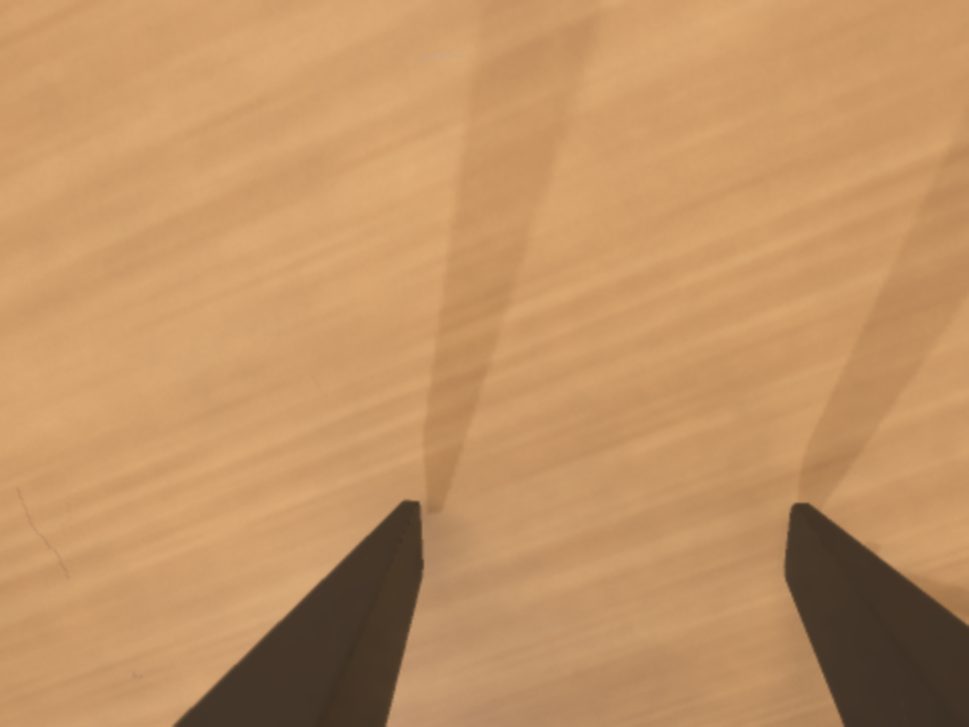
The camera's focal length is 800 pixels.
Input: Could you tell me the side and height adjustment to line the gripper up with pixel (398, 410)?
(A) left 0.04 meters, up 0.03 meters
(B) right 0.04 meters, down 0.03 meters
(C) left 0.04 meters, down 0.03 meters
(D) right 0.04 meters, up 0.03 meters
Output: A
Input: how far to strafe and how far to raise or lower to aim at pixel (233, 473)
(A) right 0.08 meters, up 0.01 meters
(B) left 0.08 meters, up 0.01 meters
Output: B
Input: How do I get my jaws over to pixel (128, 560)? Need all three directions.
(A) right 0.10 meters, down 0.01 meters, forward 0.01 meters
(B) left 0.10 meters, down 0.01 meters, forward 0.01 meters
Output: B
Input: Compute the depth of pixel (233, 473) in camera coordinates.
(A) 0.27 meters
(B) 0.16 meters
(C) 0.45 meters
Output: B
